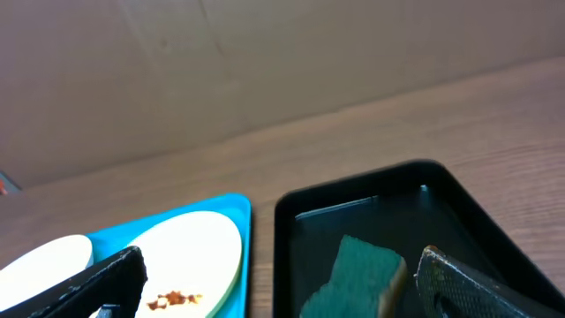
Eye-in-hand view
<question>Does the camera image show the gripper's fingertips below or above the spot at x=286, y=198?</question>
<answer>below</answer>
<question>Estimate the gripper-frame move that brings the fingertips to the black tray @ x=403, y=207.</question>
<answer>right 0.136 m, down 0.111 m, forward 0.196 m</answer>
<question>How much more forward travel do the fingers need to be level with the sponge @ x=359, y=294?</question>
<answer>0.087 m</answer>
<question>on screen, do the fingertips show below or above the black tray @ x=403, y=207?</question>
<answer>below</answer>
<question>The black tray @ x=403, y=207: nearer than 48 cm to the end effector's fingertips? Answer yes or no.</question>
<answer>yes</answer>
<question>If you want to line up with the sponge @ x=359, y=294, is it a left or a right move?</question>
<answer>right</answer>
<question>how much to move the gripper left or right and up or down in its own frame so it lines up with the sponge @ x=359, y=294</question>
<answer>right 0.062 m, down 0.118 m</answer>
